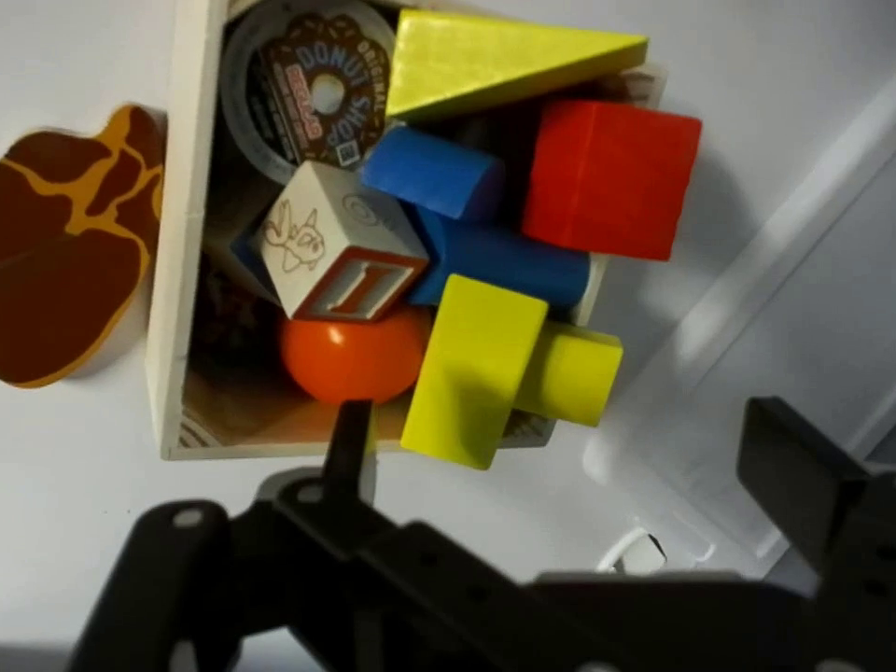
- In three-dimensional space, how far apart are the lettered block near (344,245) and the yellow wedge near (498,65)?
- ~5.6 centimetres
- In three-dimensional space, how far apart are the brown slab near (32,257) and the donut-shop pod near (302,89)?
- ~9.5 centimetres
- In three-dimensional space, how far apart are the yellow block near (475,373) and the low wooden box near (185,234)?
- ~8.7 centimetres
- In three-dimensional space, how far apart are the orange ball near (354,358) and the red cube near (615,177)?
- ~8.9 centimetres
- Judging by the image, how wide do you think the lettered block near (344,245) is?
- Roughly 4.1 centimetres.
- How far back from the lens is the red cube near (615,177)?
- It's 18.2 centimetres away.
